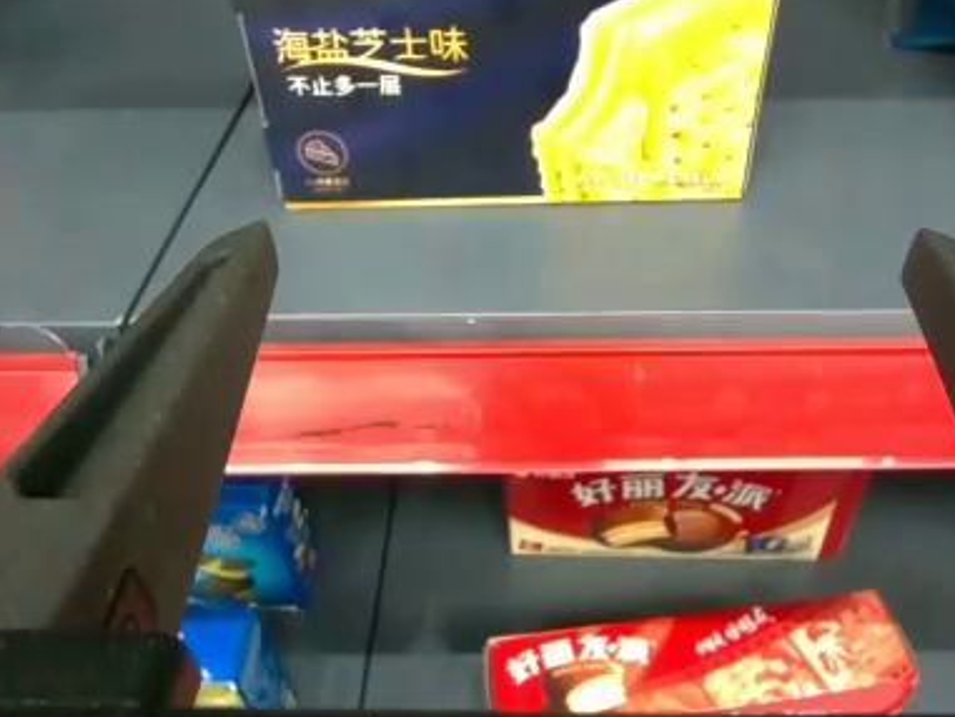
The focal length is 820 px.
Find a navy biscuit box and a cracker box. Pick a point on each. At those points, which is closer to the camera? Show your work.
Navy biscuit box: at (505, 11), depth: about 25.9 cm
Cracker box: at (688, 512), depth: about 60.5 cm
Depths: 25.9 < 60.5
Closer: navy biscuit box
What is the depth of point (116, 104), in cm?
35.0
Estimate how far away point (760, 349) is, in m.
0.24
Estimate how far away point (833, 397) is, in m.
0.25
